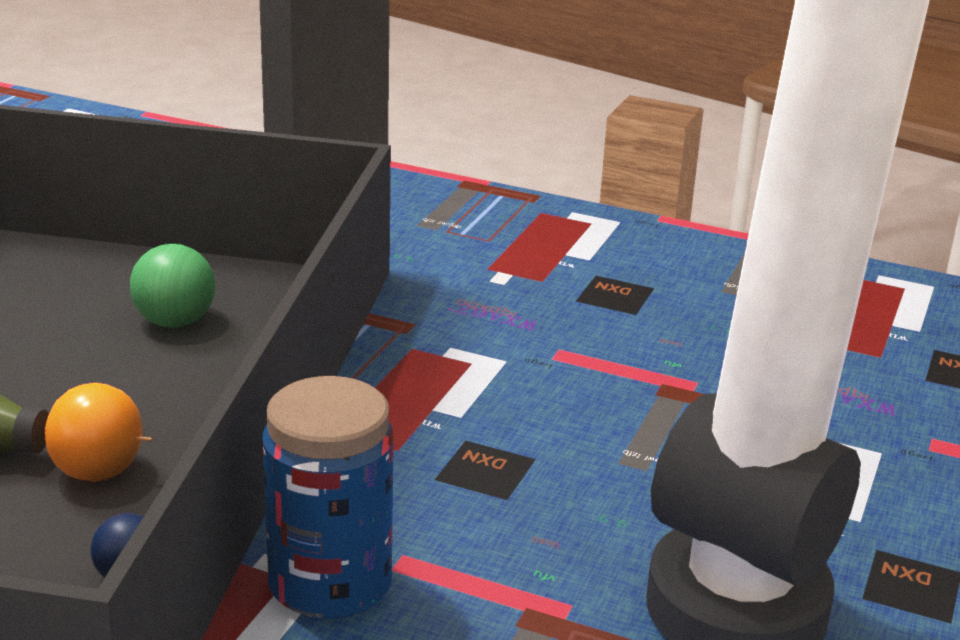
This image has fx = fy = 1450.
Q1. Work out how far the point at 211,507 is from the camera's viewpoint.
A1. It's roughly 83.3 centimeters from the lens.

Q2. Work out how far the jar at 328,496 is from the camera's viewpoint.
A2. It's roughly 81.4 centimeters from the lens.

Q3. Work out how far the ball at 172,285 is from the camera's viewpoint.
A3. It's roughly 111.9 centimeters from the lens.

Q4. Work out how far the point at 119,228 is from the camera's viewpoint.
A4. It's roughly 128.2 centimeters from the lens.

